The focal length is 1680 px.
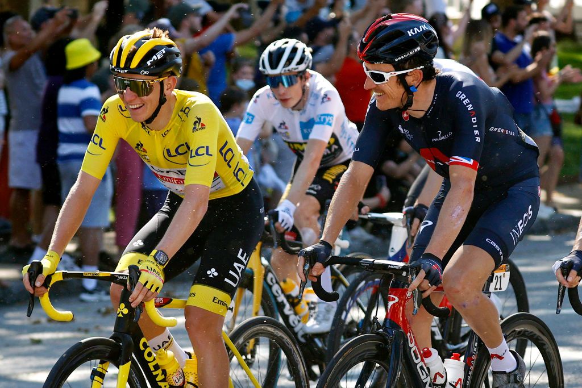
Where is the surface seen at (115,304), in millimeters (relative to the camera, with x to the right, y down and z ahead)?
(-870, 545, 8305)

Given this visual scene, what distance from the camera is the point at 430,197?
37.5 ft

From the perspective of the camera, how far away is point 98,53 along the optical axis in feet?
52.9

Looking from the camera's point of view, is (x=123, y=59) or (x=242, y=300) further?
(x=242, y=300)

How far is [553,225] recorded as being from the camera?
22.5 m

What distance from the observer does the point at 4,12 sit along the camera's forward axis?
18.6 metres

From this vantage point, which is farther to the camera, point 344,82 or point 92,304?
point 344,82

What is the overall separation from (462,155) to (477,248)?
0.64 m

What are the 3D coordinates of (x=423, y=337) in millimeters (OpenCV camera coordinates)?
(686, 746, 8719)

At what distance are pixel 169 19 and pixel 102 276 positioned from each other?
1111cm

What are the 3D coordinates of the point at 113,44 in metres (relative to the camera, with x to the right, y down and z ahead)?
(-1.76, -1.48, 16.69)

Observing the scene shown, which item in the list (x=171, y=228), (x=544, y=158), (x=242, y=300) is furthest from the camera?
(x=544, y=158)

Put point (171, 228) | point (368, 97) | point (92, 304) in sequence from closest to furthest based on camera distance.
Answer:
point (171, 228) → point (92, 304) → point (368, 97)

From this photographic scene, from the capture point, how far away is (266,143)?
1886 centimetres

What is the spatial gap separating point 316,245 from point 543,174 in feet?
54.2

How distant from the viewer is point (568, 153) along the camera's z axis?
30.7 m

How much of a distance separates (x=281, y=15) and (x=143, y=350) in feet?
44.3

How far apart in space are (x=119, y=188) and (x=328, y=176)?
16.0 feet

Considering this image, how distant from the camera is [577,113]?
23.0 m

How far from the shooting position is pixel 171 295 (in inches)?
642

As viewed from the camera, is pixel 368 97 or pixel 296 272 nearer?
pixel 296 272

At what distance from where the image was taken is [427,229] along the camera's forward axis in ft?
29.8

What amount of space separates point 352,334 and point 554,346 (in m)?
2.16
